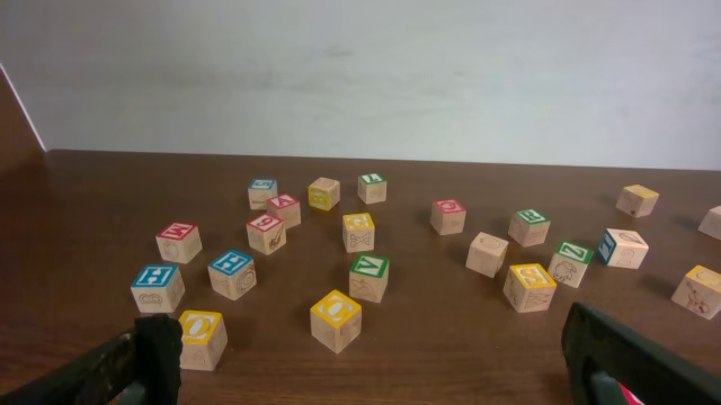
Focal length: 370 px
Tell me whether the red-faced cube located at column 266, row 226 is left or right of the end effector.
left
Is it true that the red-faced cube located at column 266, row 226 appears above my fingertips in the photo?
yes
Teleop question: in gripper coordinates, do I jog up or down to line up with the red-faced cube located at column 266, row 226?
down
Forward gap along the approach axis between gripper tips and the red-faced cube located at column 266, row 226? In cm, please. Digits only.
27.3
